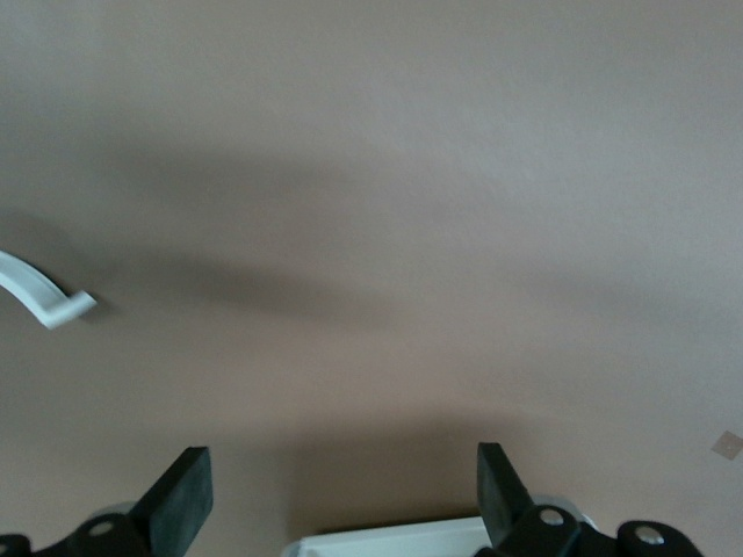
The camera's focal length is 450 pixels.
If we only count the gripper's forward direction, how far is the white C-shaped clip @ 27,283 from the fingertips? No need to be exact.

15 centimetres

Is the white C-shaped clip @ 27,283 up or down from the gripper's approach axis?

Up

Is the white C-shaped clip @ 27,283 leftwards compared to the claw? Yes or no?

Yes

